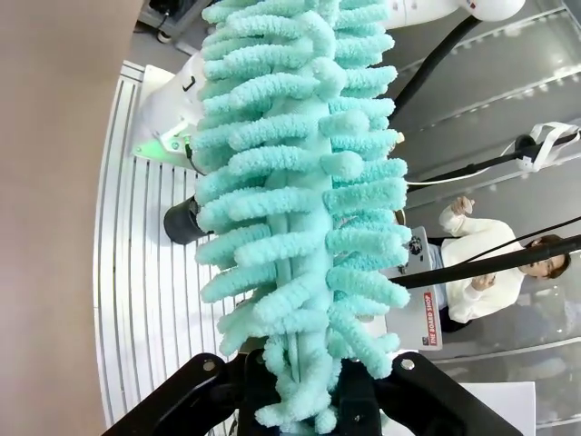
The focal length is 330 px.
Say which is more distant from the camera: the spot at x=161, y=51 or the spot at x=487, y=401.
the spot at x=161, y=51

closer one? the spot at x=270, y=94 / the spot at x=106, y=124
the spot at x=270, y=94

Looking at this photo, would you say the spot at x=131, y=189 is nearer to the camera than the spot at x=464, y=378? Return a boolean.
true

How far off is the spot at x=396, y=311 from whoever took this picture? (Unit: inches)
around 36 in

